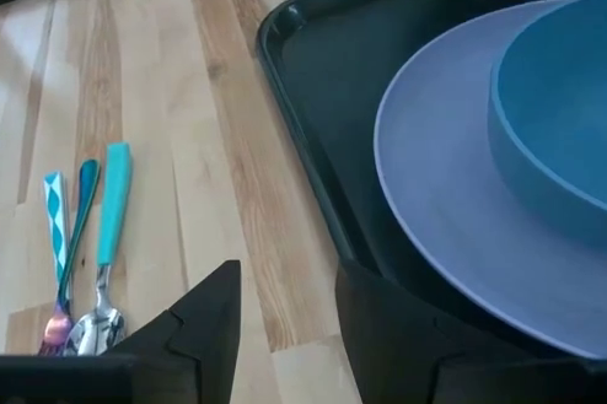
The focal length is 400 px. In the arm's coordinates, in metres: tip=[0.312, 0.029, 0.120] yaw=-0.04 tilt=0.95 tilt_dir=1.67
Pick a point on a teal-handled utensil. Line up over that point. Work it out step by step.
Teal-handled utensil: at (97, 332)
Where the gripper would land: (318, 374)
Offset right in the picture ~ -0.137 m
Offset up in the picture ~ 0.030 m
Picture right, in the arm's axes = (cos(yaw), sin(yaw)) = (cos(-0.04), sin(-0.04)) = (0.999, -0.040)
Picture up, in the arm's axes = (-sin(yaw), cos(yaw)) = (0.040, 0.999)
Move = offset right * picture right + offset up * picture up = -0.137 * (0.999, -0.040) + 0.030 * (0.040, 0.999) = (-0.136, 0.035) m
Target = tip + move = (0.312, 0.029) + (-0.136, 0.035) = (0.176, 0.064) m
Distance to move = sqrt((-0.136)**2 + 0.035**2) = 0.140 m
Lined up already (within 0.02 m)? 0.140 >= 0.02, so no
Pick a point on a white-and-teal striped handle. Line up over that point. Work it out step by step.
White-and-teal striped handle: at (54, 178)
Where the gripper would land: (318, 374)
Offset right in the picture ~ -0.205 m
Offset up in the picture ~ 0.160 m
Picture right, in the arm's axes = (cos(yaw), sin(yaw)) = (cos(-0.04), sin(-0.04)) = (0.999, -0.040)
Picture up, in the arm's axes = (-sin(yaw), cos(yaw)) = (0.040, 0.999)
Move = offset right * picture right + offset up * picture up = -0.205 * (0.999, -0.040) + 0.160 * (0.040, 0.999) = (-0.198, 0.168) m
Target = tip + move = (0.312, 0.029) + (-0.198, 0.168) = (0.114, 0.197) m
Distance to move = sqrt((-0.198)**2 + 0.168**2) = 0.260 m
Lined up already (within 0.02 m)? 0.260 >= 0.02, so no
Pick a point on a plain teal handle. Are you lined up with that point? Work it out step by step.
Plain teal handle: at (119, 156)
Where the gripper would land: (318, 374)
Offset right in the picture ~ -0.146 m
Offset up in the picture ~ 0.171 m
Picture right, in the arm's axes = (cos(yaw), sin(yaw)) = (cos(-0.04), sin(-0.04)) = (0.999, -0.040)
Picture up, in the arm's axes = (-sin(yaw), cos(yaw)) = (0.040, 0.999)
Move = offset right * picture right + offset up * picture up = -0.146 * (0.999, -0.040) + 0.171 * (0.040, 0.999) = (-0.139, 0.177) m
Target = tip + move = (0.312, 0.029) + (-0.139, 0.177) = (0.173, 0.206) m
Distance to move = sqrt((-0.139)**2 + 0.177**2) = 0.225 m
Lined up (within 0.02 m)? 0.225 >= 0.02, so no
